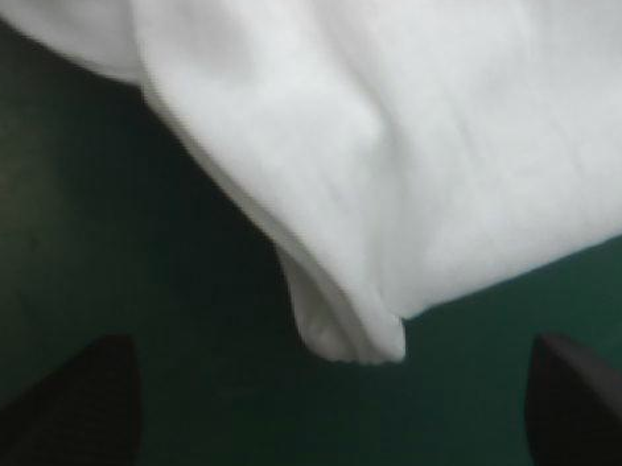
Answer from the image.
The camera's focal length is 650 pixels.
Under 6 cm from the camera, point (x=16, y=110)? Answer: no
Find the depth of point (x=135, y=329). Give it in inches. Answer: ~5.9 in
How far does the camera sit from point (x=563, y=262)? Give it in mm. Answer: ~154 mm
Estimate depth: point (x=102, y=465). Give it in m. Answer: ~0.105 m
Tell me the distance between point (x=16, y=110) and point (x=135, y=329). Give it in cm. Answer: ~5.3 cm
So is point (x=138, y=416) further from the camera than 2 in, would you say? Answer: yes
